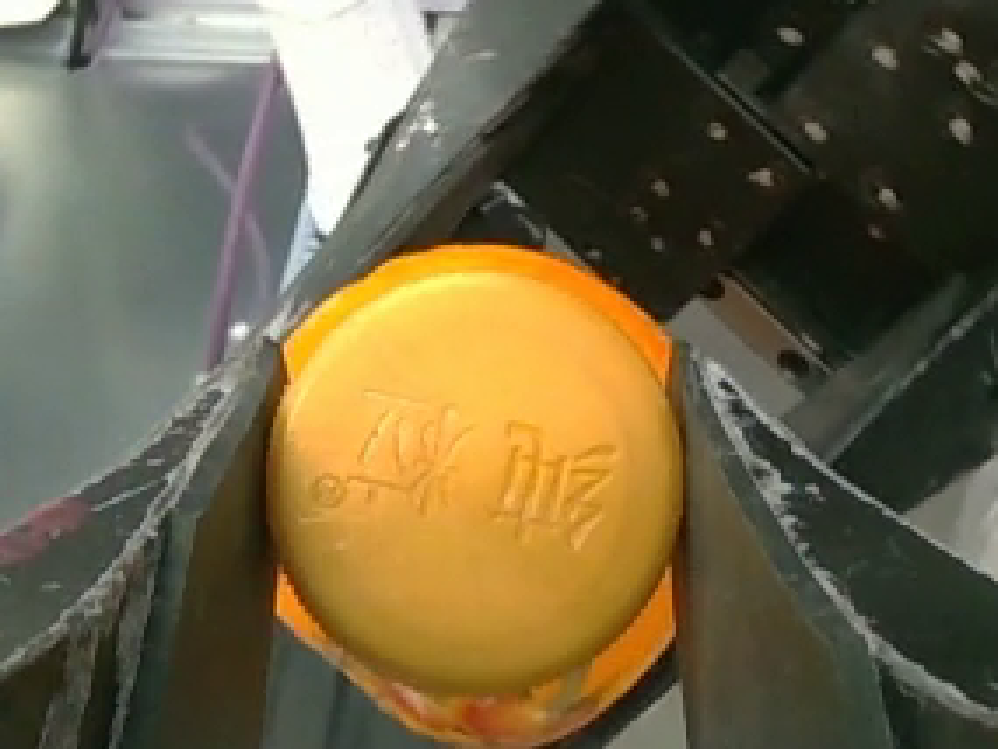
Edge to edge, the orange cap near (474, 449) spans 0.037 m.
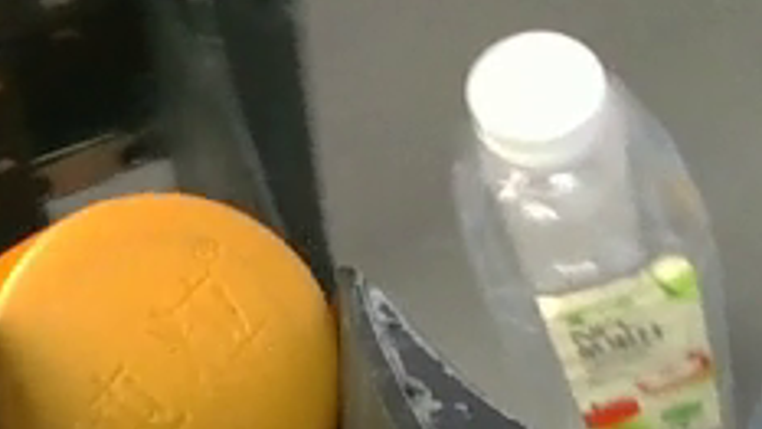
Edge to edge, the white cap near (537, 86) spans 0.042 m.
